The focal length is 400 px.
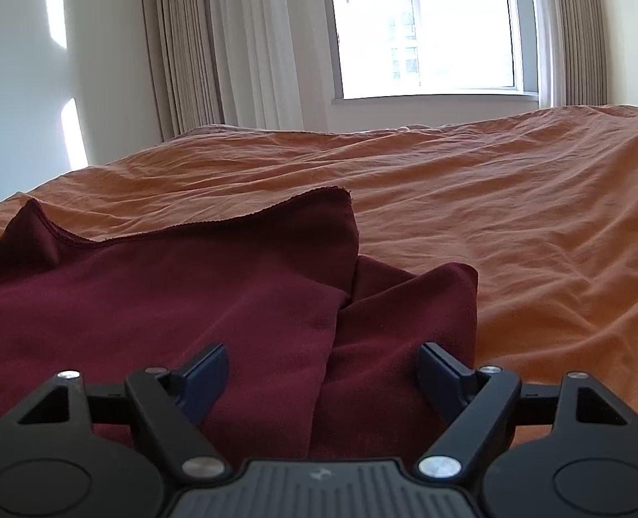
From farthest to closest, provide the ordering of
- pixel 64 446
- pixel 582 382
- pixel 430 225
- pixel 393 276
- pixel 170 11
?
pixel 170 11
pixel 430 225
pixel 393 276
pixel 582 382
pixel 64 446

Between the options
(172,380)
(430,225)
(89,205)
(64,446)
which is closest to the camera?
(64,446)

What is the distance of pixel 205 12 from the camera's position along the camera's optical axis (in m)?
2.453

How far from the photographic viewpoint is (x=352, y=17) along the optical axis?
286.2cm

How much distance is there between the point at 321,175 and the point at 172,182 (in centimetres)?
25.2

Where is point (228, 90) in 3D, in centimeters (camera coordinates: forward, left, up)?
(269.0, 65.5, 121.6)

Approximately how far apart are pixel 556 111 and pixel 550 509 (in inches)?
33.35

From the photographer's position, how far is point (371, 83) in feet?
9.575

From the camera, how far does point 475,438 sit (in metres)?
0.065

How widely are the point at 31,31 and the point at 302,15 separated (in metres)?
1.781

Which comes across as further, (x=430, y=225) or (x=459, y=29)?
(x=459, y=29)

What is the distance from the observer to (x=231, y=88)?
2.676 meters

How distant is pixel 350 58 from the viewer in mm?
2753

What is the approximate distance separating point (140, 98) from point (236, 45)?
79.9 centimetres

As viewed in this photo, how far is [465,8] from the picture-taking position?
2.664m

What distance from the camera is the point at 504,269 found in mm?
280

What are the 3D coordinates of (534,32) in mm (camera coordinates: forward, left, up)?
(2436, -1672, 1758)

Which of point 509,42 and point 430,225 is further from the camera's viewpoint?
point 509,42

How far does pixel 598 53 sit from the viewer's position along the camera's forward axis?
1.898m

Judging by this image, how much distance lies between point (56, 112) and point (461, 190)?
2.283 meters

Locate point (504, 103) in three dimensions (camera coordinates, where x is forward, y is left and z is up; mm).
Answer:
(2404, -1273, 1064)

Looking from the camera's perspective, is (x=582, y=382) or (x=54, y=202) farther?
(x=54, y=202)

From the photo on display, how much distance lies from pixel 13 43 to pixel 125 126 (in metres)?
1.091
